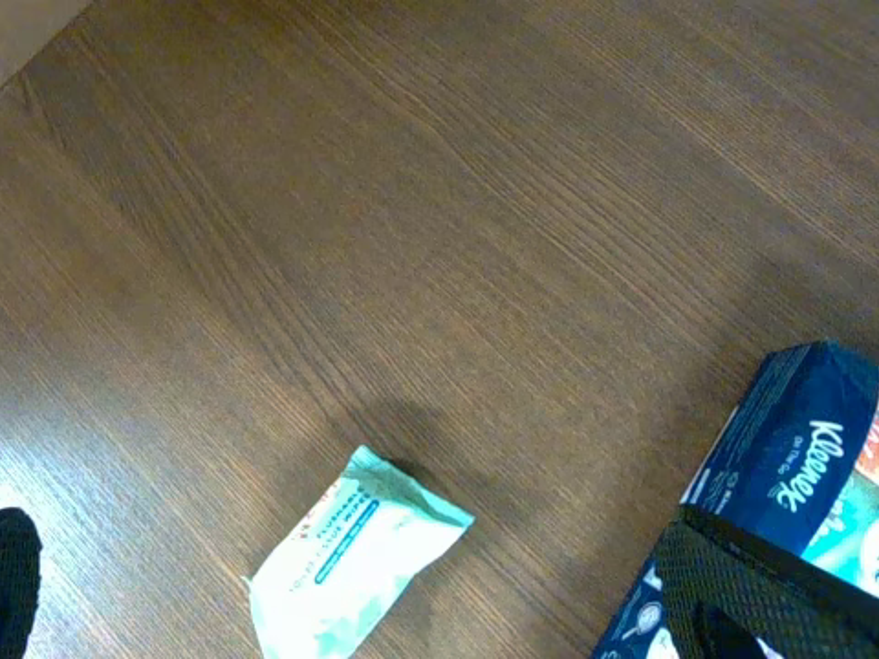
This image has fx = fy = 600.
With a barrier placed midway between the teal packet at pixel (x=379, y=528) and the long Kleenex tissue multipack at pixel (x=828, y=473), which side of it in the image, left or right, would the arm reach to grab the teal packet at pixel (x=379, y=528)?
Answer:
left
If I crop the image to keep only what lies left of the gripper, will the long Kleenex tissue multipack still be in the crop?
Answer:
no
